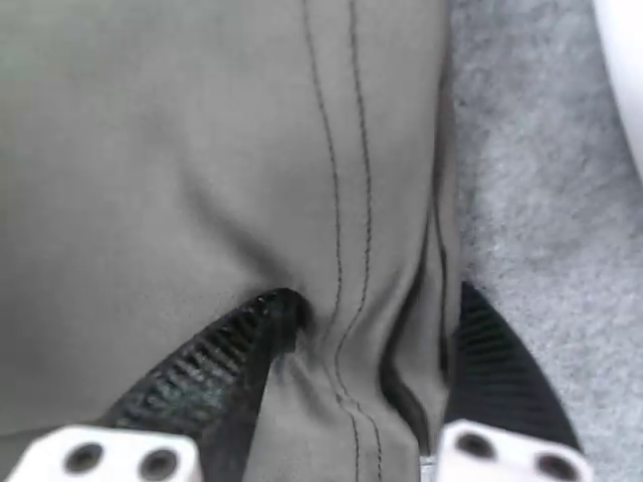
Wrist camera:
Prompt: depth from camera for the stitched hem @ 342,201
I need it in mm. Number only.
Response: 110

Prompt: How far from the camera would you say the surface at 81,434 is? I need it in mm. Number only.
Response: 76

Prompt: The surface at 428,298 is how far from the camera? I need it in mm. Number only.
Response: 116

Prompt: Please compare the surface at 380,431 and the surface at 247,112 and say which is nearer to the camera.
Response: surface at 247,112

Prompt: Estimate how far the stitched hem @ 342,201 lies from the surface at 247,112 in the physical scene. I need it in mm. Number only.
Response: 30

Prompt: Estimate depth: the surface at 127,245. I need it in mm. Number only.
Response: 125

Prompt: Find the distance between the surface at 422,76 and the camera. I need it in mm. Number only.
Response: 95

